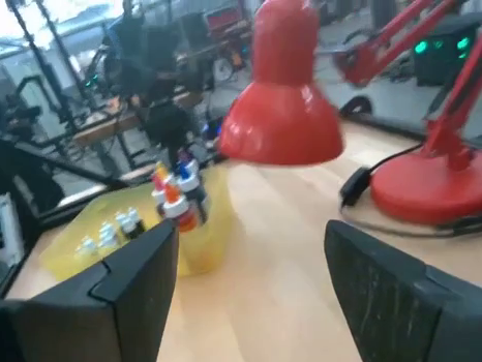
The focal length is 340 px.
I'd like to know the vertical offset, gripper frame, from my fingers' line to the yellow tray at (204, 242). 14.9 cm down
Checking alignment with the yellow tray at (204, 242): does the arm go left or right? left
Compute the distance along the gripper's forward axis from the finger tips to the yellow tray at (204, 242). 25.4 cm
